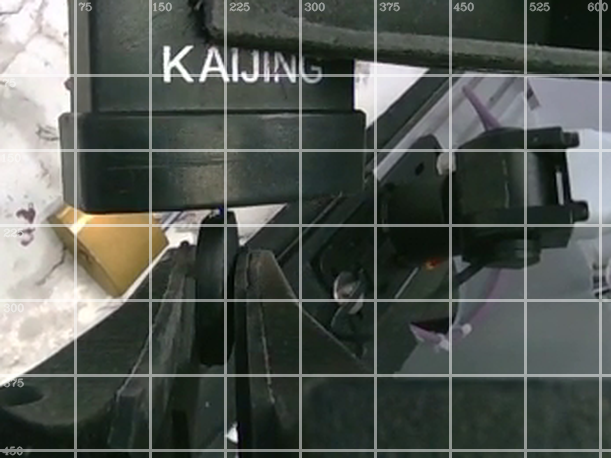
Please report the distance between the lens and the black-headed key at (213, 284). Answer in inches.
roughly 5.0 inches
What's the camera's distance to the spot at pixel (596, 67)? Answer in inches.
roughly 5.1 inches
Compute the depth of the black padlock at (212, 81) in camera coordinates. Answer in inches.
roughly 4.5 inches
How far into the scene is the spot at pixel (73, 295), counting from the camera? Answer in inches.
roughly 14.0 inches
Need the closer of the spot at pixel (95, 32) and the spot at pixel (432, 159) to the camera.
the spot at pixel (95, 32)
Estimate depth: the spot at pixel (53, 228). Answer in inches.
roughly 13.9 inches
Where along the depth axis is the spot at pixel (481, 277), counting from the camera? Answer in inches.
roughly 25.2 inches
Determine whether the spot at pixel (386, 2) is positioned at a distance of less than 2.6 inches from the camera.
no
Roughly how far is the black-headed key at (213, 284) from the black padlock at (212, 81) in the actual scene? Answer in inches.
roughly 1.4 inches
